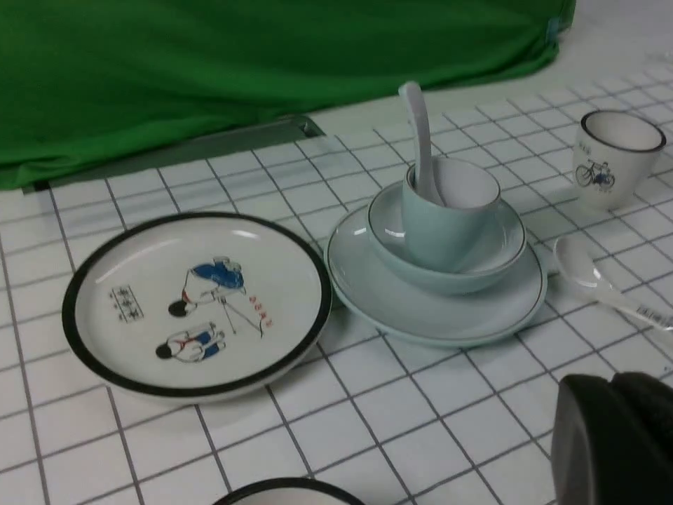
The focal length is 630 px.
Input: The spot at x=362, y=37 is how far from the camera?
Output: roughly 713 mm
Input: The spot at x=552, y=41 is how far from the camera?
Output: roughly 871 mm
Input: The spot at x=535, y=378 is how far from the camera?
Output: roughly 452 mm
